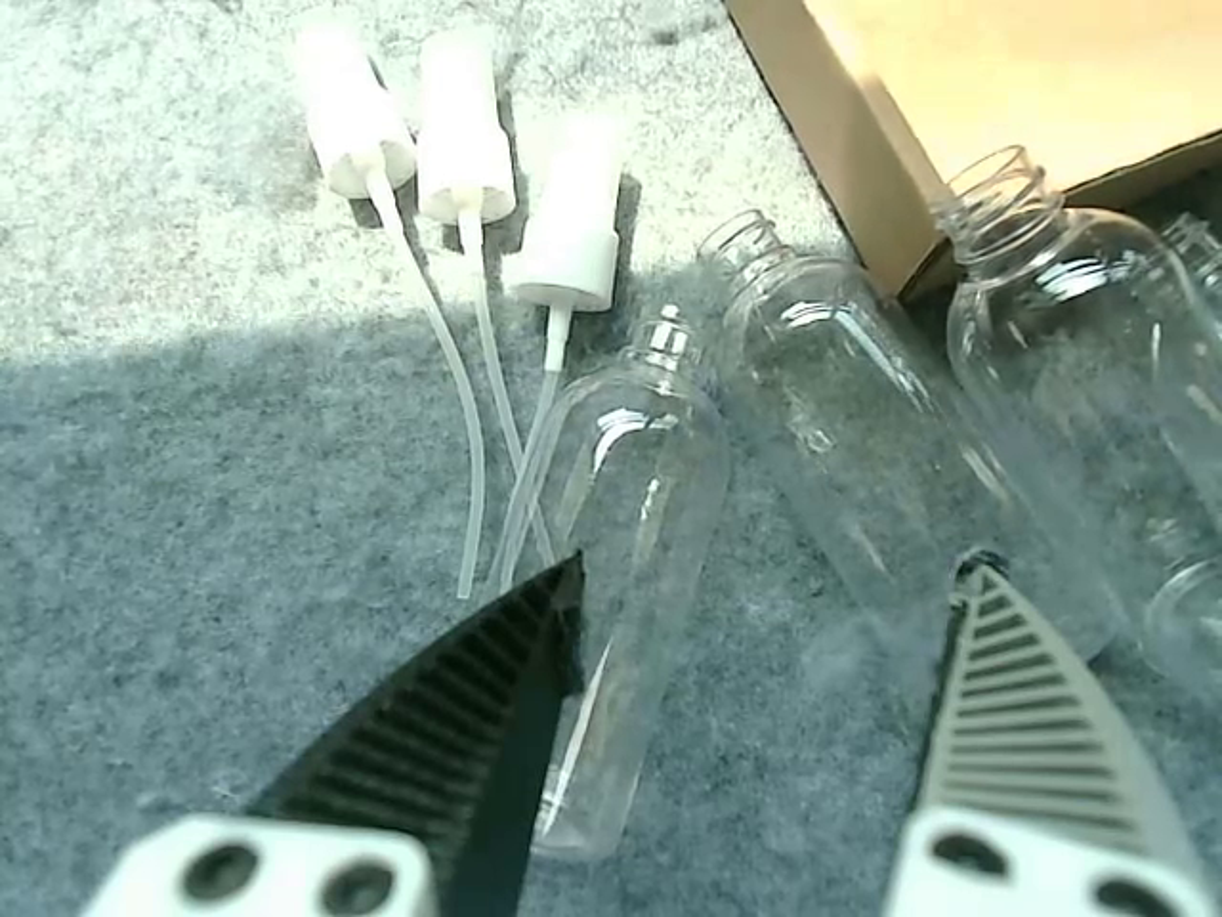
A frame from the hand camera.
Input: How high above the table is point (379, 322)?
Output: About 0.000 metres.
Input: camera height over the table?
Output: About 0.204 metres.
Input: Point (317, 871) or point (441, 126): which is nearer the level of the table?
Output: Point (441, 126).
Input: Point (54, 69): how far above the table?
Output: About 0.000 metres.
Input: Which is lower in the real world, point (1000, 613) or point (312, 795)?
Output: Point (1000, 613).
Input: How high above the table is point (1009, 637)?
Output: About 0.091 metres.
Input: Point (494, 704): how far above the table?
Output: About 0.100 metres.
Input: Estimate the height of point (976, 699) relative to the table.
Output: About 0.099 metres.
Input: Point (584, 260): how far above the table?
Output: About 0.017 metres.
